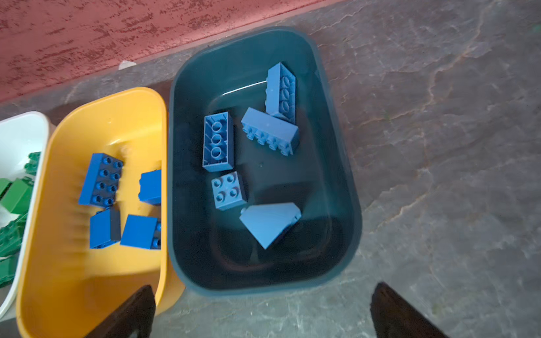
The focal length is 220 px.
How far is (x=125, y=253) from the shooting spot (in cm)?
26.2

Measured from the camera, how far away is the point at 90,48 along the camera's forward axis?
14.55 inches

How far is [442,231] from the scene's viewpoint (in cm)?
21.5

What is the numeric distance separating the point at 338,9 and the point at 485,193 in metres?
0.275

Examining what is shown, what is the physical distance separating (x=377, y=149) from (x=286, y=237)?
13.4 centimetres

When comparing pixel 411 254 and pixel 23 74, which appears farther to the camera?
pixel 23 74

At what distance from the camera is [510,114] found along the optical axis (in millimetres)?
236

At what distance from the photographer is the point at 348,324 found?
0.671 feet

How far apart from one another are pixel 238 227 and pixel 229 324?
0.091 metres

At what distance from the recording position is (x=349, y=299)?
0.691 feet

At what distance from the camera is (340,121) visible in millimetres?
267

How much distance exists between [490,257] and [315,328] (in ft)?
0.540

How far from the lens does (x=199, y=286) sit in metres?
0.174

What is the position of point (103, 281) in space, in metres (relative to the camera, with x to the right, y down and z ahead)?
(-0.202, 0.128, 0.256)

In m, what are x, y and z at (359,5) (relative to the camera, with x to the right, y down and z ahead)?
(0.121, -0.210, 0.316)

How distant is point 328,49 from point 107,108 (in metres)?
0.297

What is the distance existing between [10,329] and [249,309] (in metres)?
0.318

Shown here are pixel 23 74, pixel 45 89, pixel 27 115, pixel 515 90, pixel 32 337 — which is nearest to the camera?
pixel 32 337

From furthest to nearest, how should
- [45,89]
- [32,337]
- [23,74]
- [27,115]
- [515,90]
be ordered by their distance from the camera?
[45,89] → [23,74] → [27,115] → [515,90] → [32,337]

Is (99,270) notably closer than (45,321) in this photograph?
No

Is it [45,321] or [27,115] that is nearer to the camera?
[45,321]

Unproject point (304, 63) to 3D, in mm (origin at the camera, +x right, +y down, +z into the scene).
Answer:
(38, -110, 253)

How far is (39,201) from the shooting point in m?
0.234
